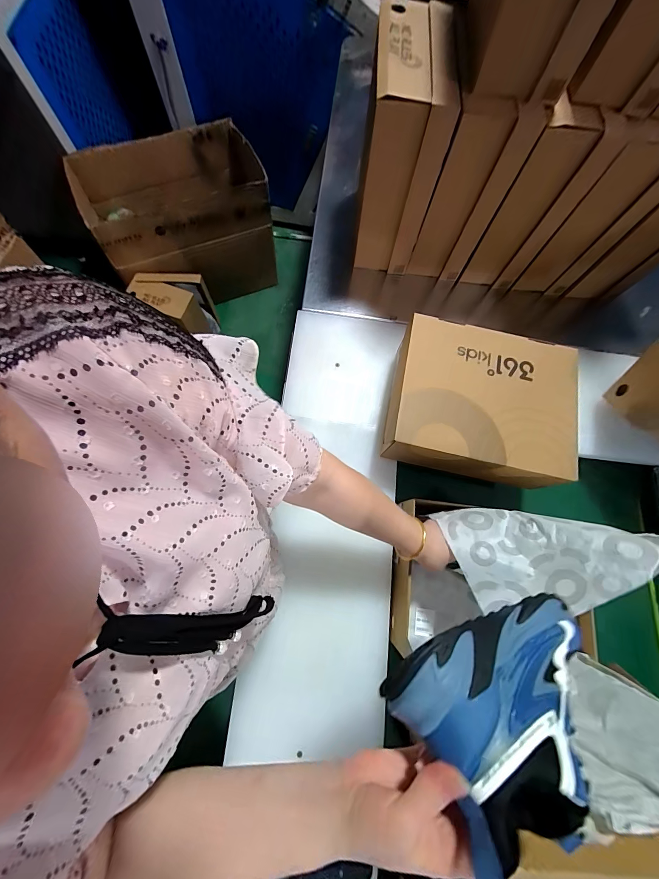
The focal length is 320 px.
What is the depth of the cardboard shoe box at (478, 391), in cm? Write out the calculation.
Opposite edges: (391, 383), (578, 424)
True span ~ 34.7 cm
Span in pixels = sqrt((578 - 391)**2 + (424 - 383)**2) = 191 px
Distance = focal length * true span / span in pixels = 320 * 34.7 / 191 = 58.1 cm
